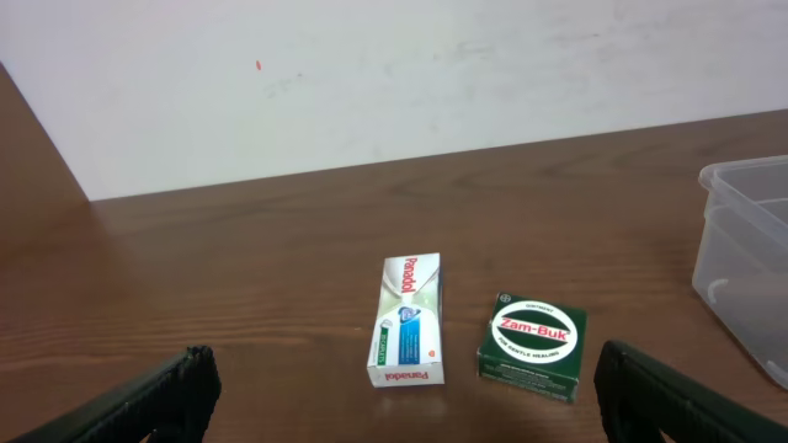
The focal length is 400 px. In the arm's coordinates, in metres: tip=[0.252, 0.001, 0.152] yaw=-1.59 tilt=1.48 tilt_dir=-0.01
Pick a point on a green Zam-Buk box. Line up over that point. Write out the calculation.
Green Zam-Buk box: pixel (532, 345)
Where the gripper would land: below the picture
Gap right in the picture ~ 0.073 m
Gap up in the picture ~ 0.118 m
Picture right, in the arm's axes = (cos(yaw), sin(yaw)) = (cos(-1.59), sin(-1.59)) = (-0.019, -1.000)
Picture up, in the arm's axes = (-sin(yaw), cos(yaw)) = (1.000, -0.019)
Move = gap right * picture right + gap up * picture up = 0.073 * (-0.019, -1.000) + 0.118 * (1.000, -0.019) = (0.117, -0.075) m
Goal = tip + move = (0.252, 0.001) + (0.117, -0.075) = (0.369, -0.074) m
Length of the move = sqrt(0.117**2 + (-0.075)**2) = 0.139 m
Lined up before moving (within 0.02 m)? 0.139 >= 0.02, so no
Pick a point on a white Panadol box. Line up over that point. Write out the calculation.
White Panadol box: pixel (406, 357)
Where the gripper would land: below the picture
Gap right in the picture ~ -0.010 m
Gap up in the picture ~ 0.118 m
Picture right, in the arm's axes = (cos(yaw), sin(yaw)) = (cos(-1.59), sin(-1.59)) = (-0.019, -1.000)
Picture up, in the arm's axes = (-sin(yaw), cos(yaw)) = (1.000, -0.019)
Move = gap right * picture right + gap up * picture up = -0.010 * (-0.019, -1.000) + 0.118 * (1.000, -0.019) = (0.118, 0.008) m
Goal = tip + move = (0.252, 0.001) + (0.118, 0.008) = (0.370, 0.009) m
Length of the move = sqrt(0.118**2 + 0.008**2) = 0.118 m
Lined up before moving (within 0.02 m)? 0.118 >= 0.02, so no
